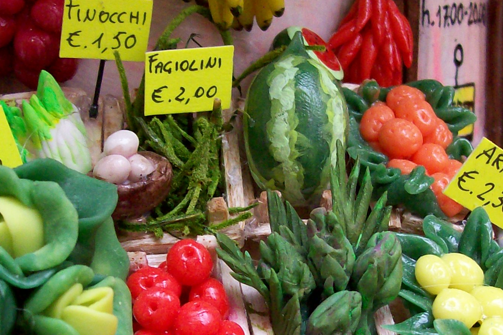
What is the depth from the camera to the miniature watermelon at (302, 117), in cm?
26.6
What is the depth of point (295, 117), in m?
0.254
